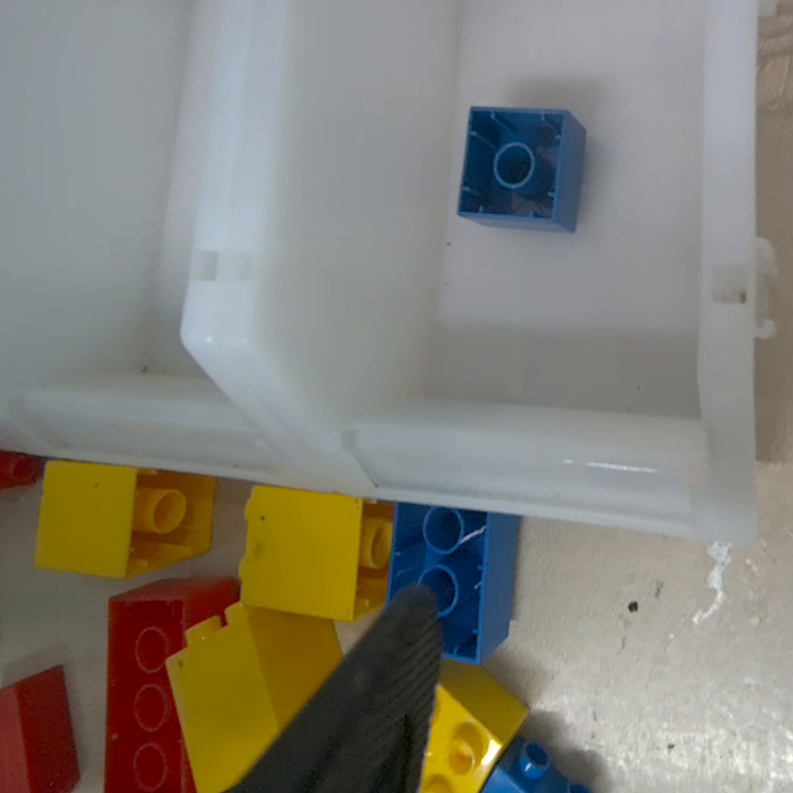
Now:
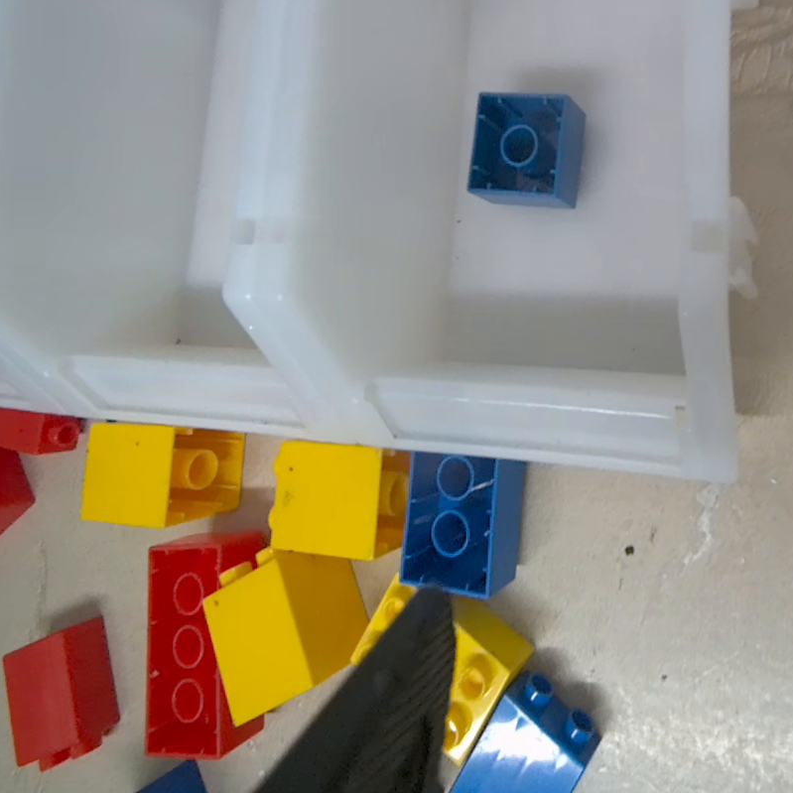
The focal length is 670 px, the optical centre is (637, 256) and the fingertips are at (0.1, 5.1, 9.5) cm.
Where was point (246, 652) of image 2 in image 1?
[213, 719]
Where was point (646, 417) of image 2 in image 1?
[654, 471]
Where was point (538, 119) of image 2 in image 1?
[535, 136]
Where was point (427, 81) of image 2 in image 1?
[414, 93]
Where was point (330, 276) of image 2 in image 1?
[301, 312]
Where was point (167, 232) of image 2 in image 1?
[131, 254]
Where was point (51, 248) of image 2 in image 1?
out of view
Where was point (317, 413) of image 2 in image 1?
[289, 459]
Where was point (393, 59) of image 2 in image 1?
[375, 70]
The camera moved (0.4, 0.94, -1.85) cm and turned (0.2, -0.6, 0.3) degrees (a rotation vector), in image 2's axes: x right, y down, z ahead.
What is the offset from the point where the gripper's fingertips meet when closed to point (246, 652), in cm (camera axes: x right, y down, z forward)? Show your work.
Same point in image 1: (213, 719)
Lens distortion: small
Without the rotation = (213, 719) rotated by (-0.2, 0.6, -0.3) degrees = (224, 722)
Disparity in y = 722 − 652 = 70 px
Pixels from centre = 722 − 256 = 466 px
Depth = (focal length × move down − pixels from centre × move ahead) ÷ disparity = (670 × 0.94 − 466 × (-1.85)) ÷ 70 = (629.8 − (-862.1)) ÷ 70 = 1491.9 ÷ 70 = 21.3 cm
Right of the camera ≈ -12.5 cm
Down from the camera ≈ 11.8 cm
Offset = (right, down, depth) − fingertips = (-12.5, 11.8, 21.3) − (0.1, 5.1, 9.5) = (-12.6, 6.7, 11.8) cm
Would closing now pinch that exact spot? no
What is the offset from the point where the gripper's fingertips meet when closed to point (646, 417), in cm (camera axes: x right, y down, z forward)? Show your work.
Same point in image 1: (654, 471)
Lens distortion: small
Without the rotation = (654, 471) rotated by (-0.2, 0.6, -0.3) degrees = (662, 474)
Disparity in y = 474 − 417 = 57 px
Pixels from centre = 474 − 256 = 218 px
Depth = (focal length × move down − pixels from centre × move ahead) ÷ disparity = (670 × 0.94 − 218 × (-1.85)) ÷ 57 = (629.8 − (-403.3)) ÷ 57 = 1033.1 ÷ 57 = 18.1 cm
Right of the camera ≈ 0.2 cm
Down from the camera ≈ 4.0 cm
Offset = (right, down, depth) − fingertips = (0.2, 4.0, 18.1) − (0.1, 5.1, 9.5) = (0.1, -1.1, 8.6) cm
Would closing now pinch that exact spot? no
